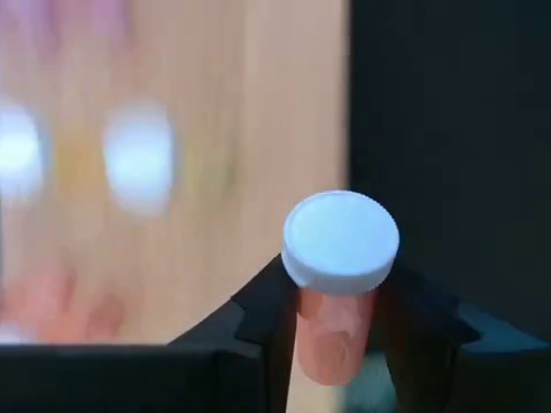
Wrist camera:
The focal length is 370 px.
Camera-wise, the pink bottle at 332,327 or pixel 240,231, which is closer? the pink bottle at 332,327
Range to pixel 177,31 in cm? 18.0 cm
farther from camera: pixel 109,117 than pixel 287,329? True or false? true
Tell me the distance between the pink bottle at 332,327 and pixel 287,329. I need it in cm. 1.2 cm
